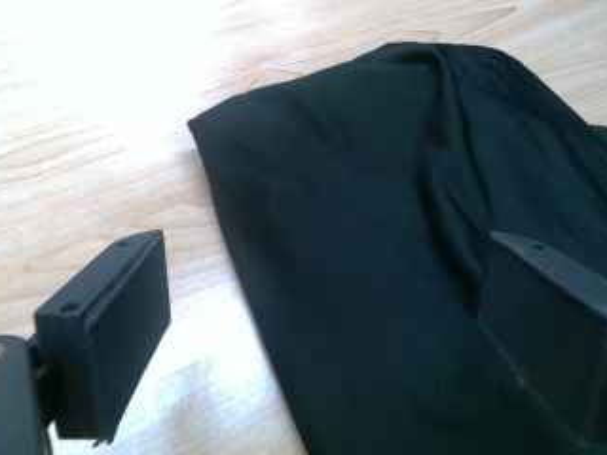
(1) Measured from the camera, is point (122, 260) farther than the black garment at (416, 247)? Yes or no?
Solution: No.
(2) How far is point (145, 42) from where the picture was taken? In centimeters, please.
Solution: 21.9
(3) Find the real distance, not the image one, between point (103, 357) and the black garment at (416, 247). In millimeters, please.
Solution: 108
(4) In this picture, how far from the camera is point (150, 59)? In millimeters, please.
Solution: 212
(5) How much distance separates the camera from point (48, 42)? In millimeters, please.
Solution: 210
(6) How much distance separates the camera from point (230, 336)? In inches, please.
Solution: 5.5
